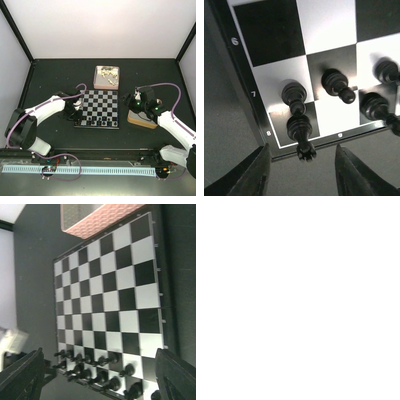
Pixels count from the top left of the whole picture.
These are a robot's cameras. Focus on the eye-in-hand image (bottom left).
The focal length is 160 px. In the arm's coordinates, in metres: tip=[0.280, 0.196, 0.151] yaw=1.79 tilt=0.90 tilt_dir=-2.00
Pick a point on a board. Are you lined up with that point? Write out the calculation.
Board: at (109, 285)
Where the gripper would land if it went straight down: (182, 332)
Offset right in the picture ≈ -0.105 m
Offset up in the picture ≈ 0.066 m
Picture right, in the arm's axes = (cos(yaw), sin(yaw)) = (cos(1.79), sin(1.79)) = (-0.217, 0.976)
Picture up, in the arm's axes = (-sin(yaw), cos(yaw)) = (-0.976, -0.217)
Move = offset right × picture right + offset up × picture up = -0.105 × (-0.217, 0.976) + 0.066 × (-0.976, -0.217) = (-0.042, -0.117) m
Goal = tip + move = (0.280, 0.196) + (-0.042, -0.117) = (0.238, 0.079) m
Length of the move = √((-0.042)² + (-0.117)²) = 0.124 m
Lined up (within 0.02 m)? 0.124 ≥ 0.02, so no
